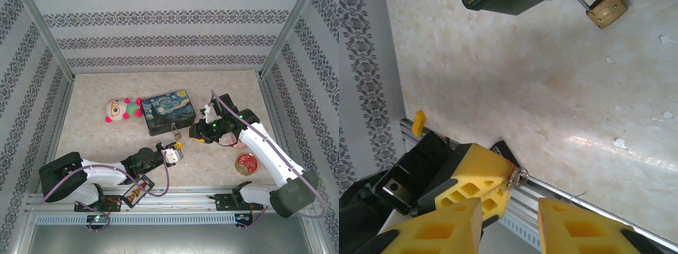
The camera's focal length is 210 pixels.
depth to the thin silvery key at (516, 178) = 140 millimeters
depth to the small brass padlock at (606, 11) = 205 millimeters
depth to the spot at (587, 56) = 247 millimeters
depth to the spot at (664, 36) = 195 millimeters
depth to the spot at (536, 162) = 346 millimeters
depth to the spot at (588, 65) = 250 millimeters
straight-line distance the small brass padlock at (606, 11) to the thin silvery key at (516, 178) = 189 millimeters
